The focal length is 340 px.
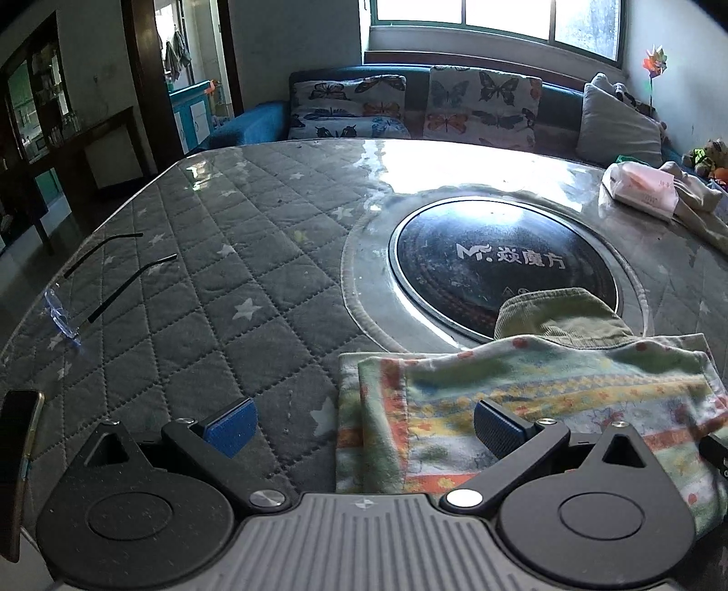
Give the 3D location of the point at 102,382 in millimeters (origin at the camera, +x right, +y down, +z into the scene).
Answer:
(-218, 52, 212)

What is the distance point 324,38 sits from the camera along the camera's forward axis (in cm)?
143.1

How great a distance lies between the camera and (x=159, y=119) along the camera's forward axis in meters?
1.886

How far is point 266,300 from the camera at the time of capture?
0.269m

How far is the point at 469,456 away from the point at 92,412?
0.270 metres

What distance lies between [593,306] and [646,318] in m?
0.081

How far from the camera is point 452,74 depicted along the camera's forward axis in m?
1.369

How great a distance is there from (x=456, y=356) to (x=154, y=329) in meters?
0.243

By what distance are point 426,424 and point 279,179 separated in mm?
401

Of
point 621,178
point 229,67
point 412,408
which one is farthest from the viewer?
point 229,67

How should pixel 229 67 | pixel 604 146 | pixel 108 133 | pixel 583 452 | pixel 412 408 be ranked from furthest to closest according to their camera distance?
pixel 108 133 > pixel 229 67 > pixel 604 146 > pixel 412 408 > pixel 583 452

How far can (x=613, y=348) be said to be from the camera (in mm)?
195

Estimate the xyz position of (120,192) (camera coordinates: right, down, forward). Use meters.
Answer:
(-2.100, -1.083, 2.179)

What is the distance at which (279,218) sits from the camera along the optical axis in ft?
1.180

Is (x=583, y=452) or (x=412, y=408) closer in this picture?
(x=583, y=452)

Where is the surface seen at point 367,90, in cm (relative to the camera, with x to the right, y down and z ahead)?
(0.6, -118.3, 145.9)

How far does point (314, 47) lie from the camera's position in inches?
57.92

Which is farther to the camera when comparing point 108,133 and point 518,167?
point 108,133

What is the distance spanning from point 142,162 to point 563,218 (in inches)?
111.16

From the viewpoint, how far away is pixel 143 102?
168.0 cm

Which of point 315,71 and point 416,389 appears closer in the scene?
point 416,389

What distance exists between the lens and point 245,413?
0.422 ft

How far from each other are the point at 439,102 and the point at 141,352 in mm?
1779
